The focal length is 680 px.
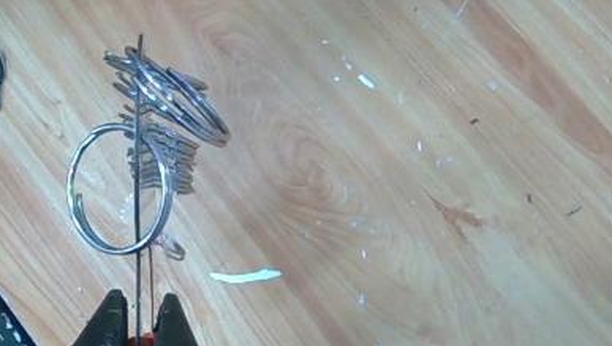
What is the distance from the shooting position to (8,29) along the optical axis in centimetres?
34.1

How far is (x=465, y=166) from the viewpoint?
1.058ft

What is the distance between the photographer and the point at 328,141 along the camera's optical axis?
12.88 inches

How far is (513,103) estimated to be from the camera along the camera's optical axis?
0.323 m

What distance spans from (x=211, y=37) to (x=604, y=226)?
19.4 cm

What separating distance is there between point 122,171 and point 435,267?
0.511 feet

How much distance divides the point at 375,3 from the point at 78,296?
202 millimetres

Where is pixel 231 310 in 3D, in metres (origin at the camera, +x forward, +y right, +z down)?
(0.325, -0.036, 0.067)

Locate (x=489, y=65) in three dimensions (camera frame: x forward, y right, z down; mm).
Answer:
(324, 78, -47)

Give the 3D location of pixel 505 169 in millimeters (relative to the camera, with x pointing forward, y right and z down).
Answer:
(321, 85, -1)

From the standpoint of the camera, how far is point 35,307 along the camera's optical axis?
0.332 metres

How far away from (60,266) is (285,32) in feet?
0.529

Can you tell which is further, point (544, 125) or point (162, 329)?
point (544, 125)

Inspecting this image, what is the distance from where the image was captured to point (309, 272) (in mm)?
324

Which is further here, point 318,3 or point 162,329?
point 318,3

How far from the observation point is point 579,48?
322 mm

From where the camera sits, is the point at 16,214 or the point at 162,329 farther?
the point at 16,214

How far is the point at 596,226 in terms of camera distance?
31.8cm

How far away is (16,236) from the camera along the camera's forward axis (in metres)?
0.334

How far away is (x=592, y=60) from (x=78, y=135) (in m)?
0.237

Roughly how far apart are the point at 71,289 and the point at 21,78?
0.114 meters
